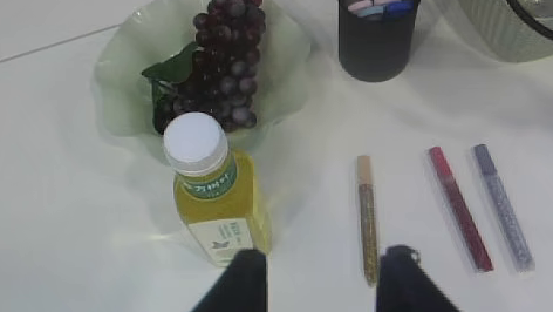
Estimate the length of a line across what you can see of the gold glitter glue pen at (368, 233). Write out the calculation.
Real size ~ 12.9 cm
Opposite edges: (363, 156), (372, 285)
Apparent size = sqrt((372 - 363)**2 + (285 - 156)**2) = 129 px
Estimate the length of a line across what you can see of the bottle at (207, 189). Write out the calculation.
Real size ~ 6.0 cm
Opposite edges: (175, 198), (254, 176)
Apparent size = sqrt((254 - 175)**2 + (198 - 176)**2) = 82 px
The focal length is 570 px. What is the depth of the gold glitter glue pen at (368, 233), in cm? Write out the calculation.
Depth = focal length * real size / apparent size = 570 * 12.9 / 129 = 57.0 cm
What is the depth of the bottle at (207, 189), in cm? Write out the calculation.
Depth = focal length * real size / apparent size = 570 * 6.0 / 82 = 41.7 cm
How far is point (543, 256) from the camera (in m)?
0.532
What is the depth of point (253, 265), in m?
0.108
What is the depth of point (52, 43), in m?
0.679
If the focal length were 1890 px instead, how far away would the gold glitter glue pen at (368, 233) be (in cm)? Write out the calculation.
Depth = focal length * real size / apparent size = 1890 * 12.9 / 129 = 189.0 cm
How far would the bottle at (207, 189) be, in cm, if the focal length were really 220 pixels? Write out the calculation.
Depth = focal length * real size / apparent size = 220 * 6.0 / 82 = 16.1 cm
